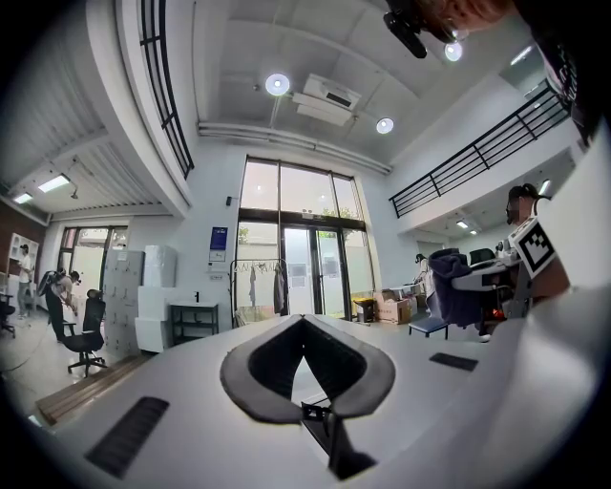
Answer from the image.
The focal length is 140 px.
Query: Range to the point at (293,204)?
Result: Approx. 3.32 meters
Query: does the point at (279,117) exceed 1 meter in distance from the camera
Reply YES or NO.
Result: YES
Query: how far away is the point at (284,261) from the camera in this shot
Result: Approx. 2.84 meters
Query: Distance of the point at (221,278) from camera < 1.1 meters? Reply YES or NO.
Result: NO
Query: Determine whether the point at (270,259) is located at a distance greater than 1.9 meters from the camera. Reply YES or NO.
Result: YES
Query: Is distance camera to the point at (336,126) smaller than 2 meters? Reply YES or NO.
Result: NO
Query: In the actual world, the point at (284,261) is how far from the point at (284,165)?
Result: Approx. 2.57 meters
